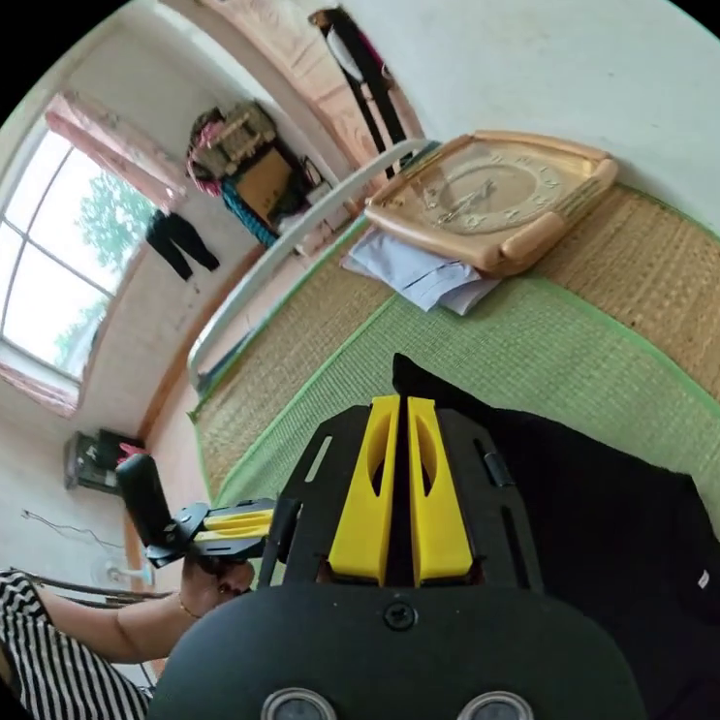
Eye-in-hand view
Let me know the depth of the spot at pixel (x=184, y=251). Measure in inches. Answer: Roughly 94.4 in.
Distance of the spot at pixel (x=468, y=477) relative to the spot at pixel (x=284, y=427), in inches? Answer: approx 19.3 in
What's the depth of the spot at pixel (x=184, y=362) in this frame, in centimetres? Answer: Roughly 296.6 cm.
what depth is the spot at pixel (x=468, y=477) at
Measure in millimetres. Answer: That's 72 mm.
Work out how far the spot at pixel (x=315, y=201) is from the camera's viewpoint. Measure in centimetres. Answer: Roughly 184.9 cm.
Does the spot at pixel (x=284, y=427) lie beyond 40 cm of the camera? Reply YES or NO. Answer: YES
